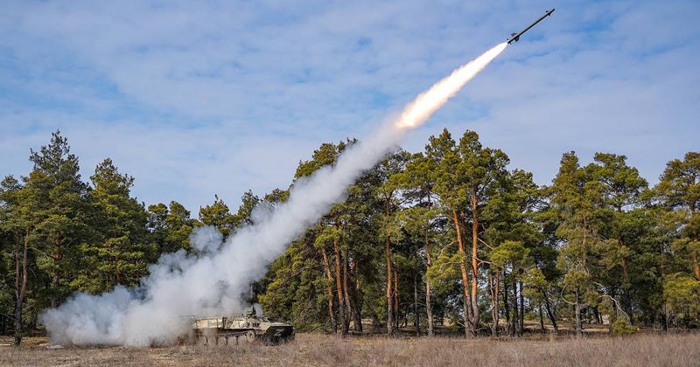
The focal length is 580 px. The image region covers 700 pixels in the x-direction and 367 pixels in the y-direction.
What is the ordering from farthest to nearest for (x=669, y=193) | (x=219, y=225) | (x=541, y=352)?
1. (x=219, y=225)
2. (x=669, y=193)
3. (x=541, y=352)

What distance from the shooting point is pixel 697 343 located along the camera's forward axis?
2264cm

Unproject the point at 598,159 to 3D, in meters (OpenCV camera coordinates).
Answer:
(17.24, -1.67, 40.09)

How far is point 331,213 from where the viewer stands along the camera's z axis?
129 ft

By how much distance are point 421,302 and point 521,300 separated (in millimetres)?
8554

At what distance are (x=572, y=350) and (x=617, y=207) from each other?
20281mm

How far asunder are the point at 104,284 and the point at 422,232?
23.0 m

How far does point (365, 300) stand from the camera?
154ft

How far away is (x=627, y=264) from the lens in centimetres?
3791

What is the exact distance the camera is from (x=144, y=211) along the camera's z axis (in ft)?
170

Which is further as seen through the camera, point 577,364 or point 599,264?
point 599,264

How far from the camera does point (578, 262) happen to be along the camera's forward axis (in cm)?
3431

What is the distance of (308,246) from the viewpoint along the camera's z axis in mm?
41844

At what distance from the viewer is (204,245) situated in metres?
38.7

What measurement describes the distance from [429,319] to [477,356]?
18156 mm

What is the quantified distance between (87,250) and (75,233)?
166 cm

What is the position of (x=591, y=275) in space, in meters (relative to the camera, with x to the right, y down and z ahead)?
(15.08, 5.75, 35.97)

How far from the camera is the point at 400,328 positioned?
54875mm

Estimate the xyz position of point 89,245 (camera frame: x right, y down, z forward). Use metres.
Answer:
(-18.92, 4.48, 41.94)

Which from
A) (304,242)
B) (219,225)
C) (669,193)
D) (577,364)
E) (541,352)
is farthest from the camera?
(219,225)

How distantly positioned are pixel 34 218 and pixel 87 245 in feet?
15.1

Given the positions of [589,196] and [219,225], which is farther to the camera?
[219,225]

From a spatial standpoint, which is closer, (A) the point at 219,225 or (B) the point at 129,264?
(B) the point at 129,264
